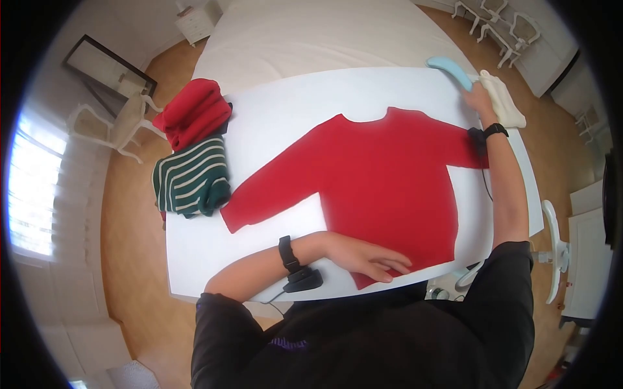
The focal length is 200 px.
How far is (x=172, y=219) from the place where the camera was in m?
0.459

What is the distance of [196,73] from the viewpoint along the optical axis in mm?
988

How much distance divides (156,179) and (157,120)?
6.60 inches

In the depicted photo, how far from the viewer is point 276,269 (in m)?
0.368

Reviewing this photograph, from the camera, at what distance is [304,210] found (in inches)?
16.50

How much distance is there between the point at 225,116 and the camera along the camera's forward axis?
463 millimetres

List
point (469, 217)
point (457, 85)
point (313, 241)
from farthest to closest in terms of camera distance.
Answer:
point (457, 85) → point (469, 217) → point (313, 241)

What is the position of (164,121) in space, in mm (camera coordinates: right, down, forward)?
(-390, -204, 385)

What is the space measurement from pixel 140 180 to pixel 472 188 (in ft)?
7.047

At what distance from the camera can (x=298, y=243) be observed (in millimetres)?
336

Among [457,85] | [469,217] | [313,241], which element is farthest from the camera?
[457,85]

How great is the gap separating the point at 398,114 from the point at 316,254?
38.5 centimetres

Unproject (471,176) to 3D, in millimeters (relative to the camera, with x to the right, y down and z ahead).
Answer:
(391, -56, 375)

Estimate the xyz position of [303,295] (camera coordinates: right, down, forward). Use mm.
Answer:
(-20, 200, 382)

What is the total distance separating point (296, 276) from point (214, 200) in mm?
240

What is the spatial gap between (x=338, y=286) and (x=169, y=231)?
0.476m

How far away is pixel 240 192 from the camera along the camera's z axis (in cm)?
44.3

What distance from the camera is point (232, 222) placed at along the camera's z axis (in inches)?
16.89

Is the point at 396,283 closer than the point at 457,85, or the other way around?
the point at 396,283

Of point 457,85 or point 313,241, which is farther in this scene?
point 457,85

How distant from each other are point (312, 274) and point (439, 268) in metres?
0.312

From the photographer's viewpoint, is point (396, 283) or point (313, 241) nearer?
point (313, 241)

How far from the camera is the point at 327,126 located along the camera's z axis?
0.453m
